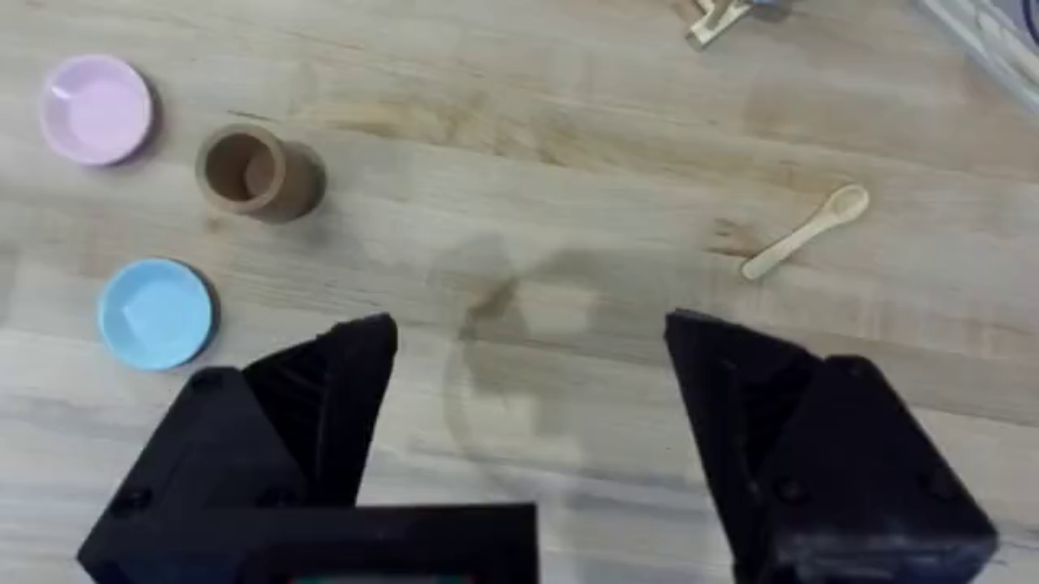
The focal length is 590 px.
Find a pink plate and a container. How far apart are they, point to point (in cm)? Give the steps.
Pink plate: at (96, 109), depth ≈ 42.9 cm
Container: at (257, 176), depth ≈ 42.2 cm
Offset in the image plane ≈ 12.9 cm
Depth offset = 42.9 - 42.2 = 0.7 cm
Total distance = √(offset in the image plane² + depth offset²) = √(12.9² + 0.7²) = 12.9 cm
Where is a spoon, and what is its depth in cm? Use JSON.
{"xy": [806, 232], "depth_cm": 44.3}
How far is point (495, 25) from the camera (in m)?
0.44
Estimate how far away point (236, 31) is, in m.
0.44
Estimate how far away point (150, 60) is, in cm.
43.5
